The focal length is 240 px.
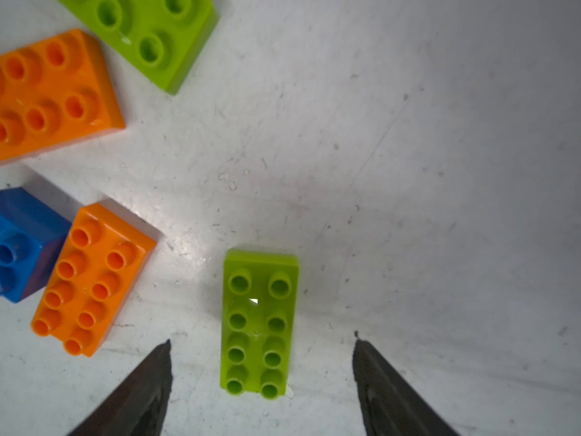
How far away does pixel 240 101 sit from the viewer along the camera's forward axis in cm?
9.2

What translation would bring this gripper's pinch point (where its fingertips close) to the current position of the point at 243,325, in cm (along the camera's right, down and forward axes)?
(-1.0, -0.9, 0.6)

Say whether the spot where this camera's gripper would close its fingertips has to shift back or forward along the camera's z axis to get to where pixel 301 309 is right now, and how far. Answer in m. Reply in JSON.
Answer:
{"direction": "forward", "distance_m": 0.019}

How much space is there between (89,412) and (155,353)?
9.6 centimetres

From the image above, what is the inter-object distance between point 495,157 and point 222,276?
119mm

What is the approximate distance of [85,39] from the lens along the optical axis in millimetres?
77

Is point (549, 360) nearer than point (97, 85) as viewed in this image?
No

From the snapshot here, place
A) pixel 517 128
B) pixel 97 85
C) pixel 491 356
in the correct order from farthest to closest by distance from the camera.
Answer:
1. pixel 491 356
2. pixel 517 128
3. pixel 97 85

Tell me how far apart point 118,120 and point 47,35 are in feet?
0.13

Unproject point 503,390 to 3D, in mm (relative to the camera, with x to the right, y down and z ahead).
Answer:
(102, 77, 129)

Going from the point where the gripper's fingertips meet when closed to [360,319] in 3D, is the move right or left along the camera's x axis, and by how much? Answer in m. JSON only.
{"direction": "right", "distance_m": 0.041}

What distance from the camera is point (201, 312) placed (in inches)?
4.40

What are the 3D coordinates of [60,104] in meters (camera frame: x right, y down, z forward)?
(-0.080, -0.037, 0.076)

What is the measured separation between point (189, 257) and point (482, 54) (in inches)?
5.24

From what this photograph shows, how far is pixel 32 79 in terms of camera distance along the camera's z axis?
0.246 ft

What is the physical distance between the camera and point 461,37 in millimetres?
92

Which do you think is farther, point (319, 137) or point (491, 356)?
point (491, 356)

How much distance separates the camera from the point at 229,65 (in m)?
0.09

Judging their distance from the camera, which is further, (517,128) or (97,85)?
(517,128)

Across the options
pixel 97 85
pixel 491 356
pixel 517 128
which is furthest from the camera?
pixel 491 356

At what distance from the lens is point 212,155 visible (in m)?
0.10

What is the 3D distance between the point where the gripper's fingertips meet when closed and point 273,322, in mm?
13

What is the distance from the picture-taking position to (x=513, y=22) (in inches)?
3.63

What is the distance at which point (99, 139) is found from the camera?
9.1 cm

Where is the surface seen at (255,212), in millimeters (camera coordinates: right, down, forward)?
(-15, -2, 102)

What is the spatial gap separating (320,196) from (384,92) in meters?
0.04

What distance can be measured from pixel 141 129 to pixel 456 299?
150 mm
